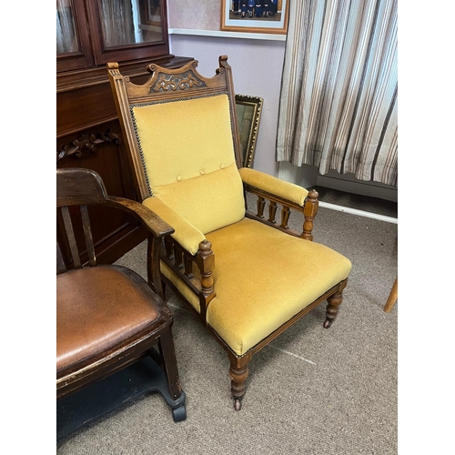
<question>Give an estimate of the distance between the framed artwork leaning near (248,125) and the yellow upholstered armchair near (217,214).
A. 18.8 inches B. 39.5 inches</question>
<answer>B.</answer>
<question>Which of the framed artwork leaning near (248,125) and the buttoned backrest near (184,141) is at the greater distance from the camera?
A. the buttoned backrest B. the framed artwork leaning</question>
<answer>B.</answer>
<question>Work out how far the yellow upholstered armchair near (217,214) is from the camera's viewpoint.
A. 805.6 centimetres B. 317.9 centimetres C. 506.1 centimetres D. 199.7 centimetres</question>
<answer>D.</answer>
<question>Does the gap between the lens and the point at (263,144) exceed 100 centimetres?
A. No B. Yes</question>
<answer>B.</answer>
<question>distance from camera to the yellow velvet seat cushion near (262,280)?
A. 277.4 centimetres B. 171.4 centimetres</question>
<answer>B.</answer>
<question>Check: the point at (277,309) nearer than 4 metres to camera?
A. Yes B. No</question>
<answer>A.</answer>
